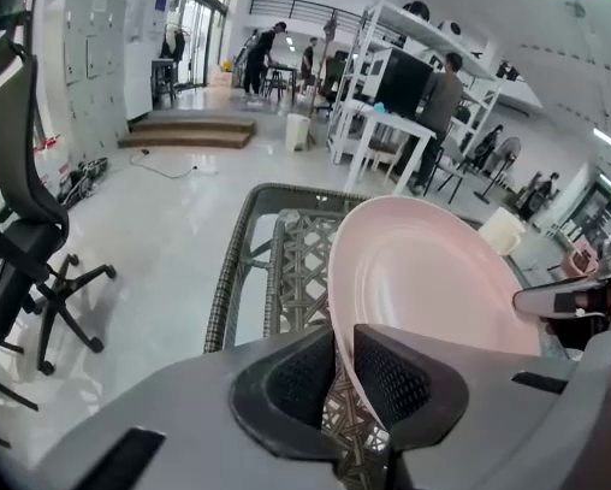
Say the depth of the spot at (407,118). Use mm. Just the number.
1121
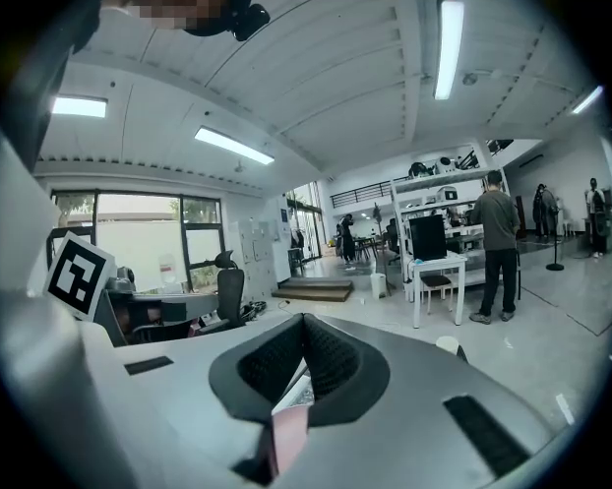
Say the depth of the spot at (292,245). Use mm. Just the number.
4999
